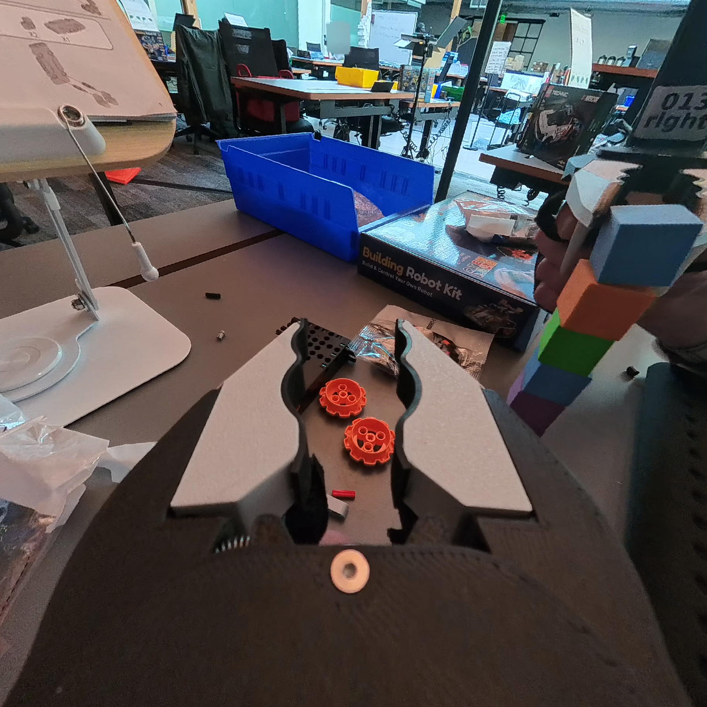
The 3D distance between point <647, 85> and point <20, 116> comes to 288 centimeters.
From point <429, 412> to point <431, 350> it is 3 centimeters.
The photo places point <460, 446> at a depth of 7 centimeters.
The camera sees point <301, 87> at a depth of 199 centimeters.
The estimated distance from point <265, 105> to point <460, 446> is 299 centimeters.
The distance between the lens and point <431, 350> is 11 centimeters.
